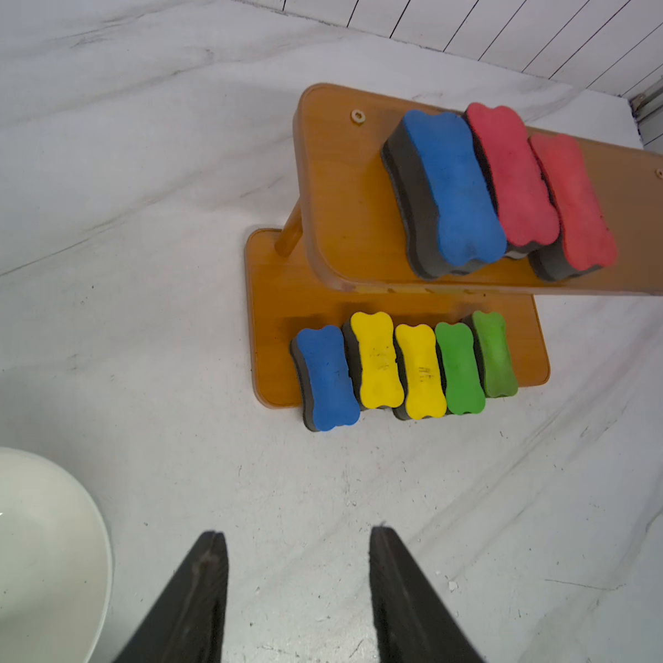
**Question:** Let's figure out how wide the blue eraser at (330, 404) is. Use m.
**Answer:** Roughly 0.036 m

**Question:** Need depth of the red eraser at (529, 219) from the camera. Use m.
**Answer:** Roughly 0.173 m

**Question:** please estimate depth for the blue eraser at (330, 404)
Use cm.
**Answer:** Roughly 26.1 cm

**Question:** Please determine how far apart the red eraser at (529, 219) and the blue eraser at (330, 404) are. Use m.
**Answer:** Roughly 0.154 m

